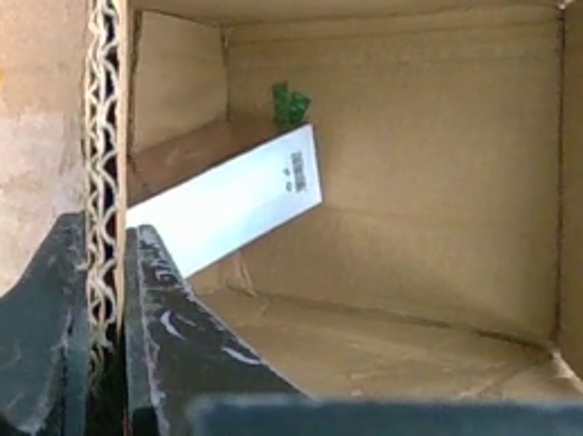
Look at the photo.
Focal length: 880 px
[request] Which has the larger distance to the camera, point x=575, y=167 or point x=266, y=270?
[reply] Point x=266, y=270
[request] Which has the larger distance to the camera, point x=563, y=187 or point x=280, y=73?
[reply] Point x=280, y=73
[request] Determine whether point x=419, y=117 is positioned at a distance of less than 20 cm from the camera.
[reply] No
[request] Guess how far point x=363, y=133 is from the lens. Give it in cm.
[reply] Approximately 39.8 cm
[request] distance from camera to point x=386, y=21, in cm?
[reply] Approximately 37.8 cm
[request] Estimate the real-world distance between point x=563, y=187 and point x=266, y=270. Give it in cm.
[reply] Approximately 14.9 cm
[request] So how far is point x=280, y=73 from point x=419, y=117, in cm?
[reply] Approximately 7.5 cm
